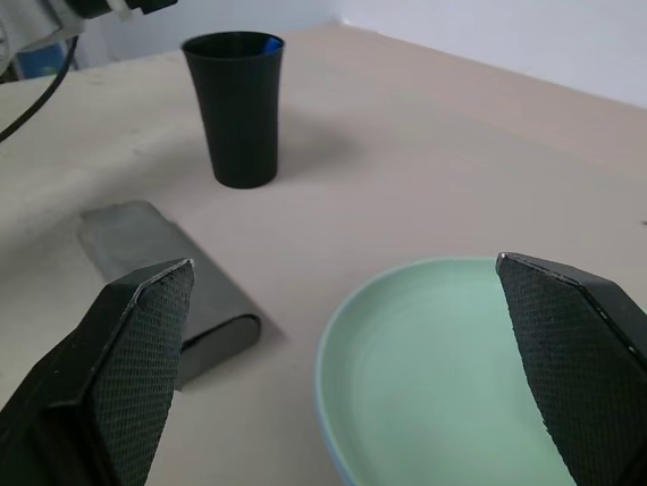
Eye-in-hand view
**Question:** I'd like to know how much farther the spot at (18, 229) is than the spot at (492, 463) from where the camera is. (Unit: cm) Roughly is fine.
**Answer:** 15

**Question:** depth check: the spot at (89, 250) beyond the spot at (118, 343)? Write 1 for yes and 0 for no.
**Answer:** 1

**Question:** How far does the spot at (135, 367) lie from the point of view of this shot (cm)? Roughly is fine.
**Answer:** 7

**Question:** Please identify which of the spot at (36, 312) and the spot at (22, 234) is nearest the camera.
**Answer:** spot at (36, 312)

